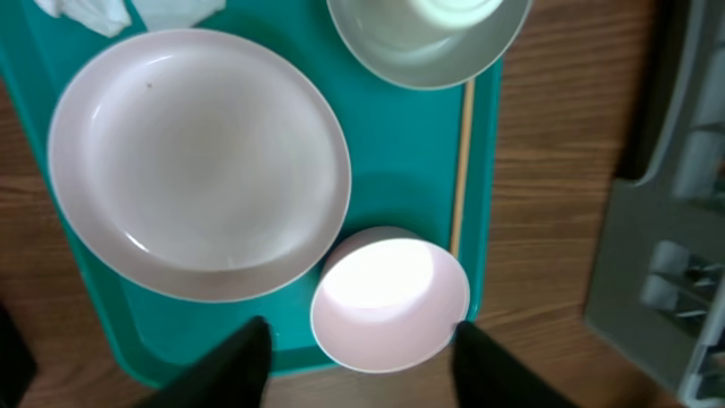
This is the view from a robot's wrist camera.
1. Check this for me: is the large white plate at (199, 159) narrower than 40 cm? Write 1 for yes and 0 for no.
1
2. For horizontal centring in the photo, must the large white plate at (199, 159) travel left or right?
Right.
3. Regarding the picture, is the teal tray at (164, 329) down or up from the large white plate at (199, 159)?
Down.
